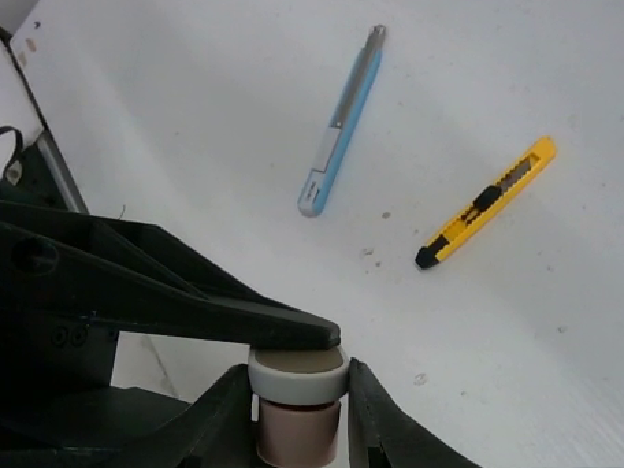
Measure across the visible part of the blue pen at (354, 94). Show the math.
Actual size: about 14.4 cm
Edge pixels: (306, 215), (382, 26)
Size in pixels = sqrt((382 - 306)^2 + (215 - 26)^2) = 204 px
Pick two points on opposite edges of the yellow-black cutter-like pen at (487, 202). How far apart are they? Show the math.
Actual size: about 10.3 cm
Edge pixels: (418, 266), (553, 144)
Size in pixels = sqrt((553 - 418)^2 + (266 - 144)^2) = 182 px
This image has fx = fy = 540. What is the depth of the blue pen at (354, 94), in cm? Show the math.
Distance = focal length * actual size / size in pixels = 540 * 14.4 / 204 = 38.1 cm
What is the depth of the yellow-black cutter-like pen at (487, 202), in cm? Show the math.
Distance = focal length * actual size / size in pixels = 540 * 10.3 / 182 = 30.6 cm
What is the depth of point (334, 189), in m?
0.377
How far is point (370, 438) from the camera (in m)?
0.092
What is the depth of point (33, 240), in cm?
12.2
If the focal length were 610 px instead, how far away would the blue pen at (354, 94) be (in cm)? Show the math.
Distance = focal length * actual size / size in pixels = 610 * 14.4 / 204 = 43.1 cm
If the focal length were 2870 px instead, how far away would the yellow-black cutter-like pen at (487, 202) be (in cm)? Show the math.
Distance = focal length * actual size / size in pixels = 2870 * 10.3 / 182 = 162.4 cm
